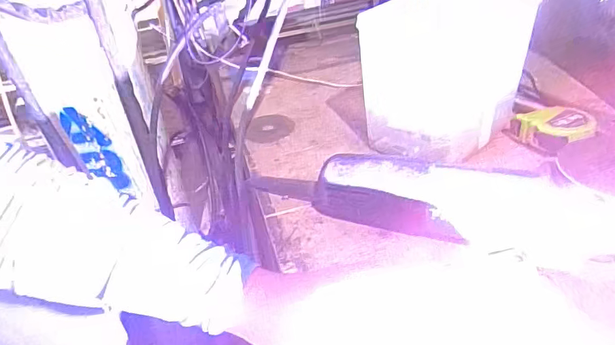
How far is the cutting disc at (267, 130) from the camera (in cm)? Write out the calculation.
Edge pixels: (247, 130), (295, 126)
Real size ≈ 6.6 cm
Size in the image = √((295 − 247)² + (130 − 126)²) = 48 px
Focal length ≈ 430 px
Distance = focal length × real size / size in the image = 430 × 6.6 / 48 = 59.1 cm
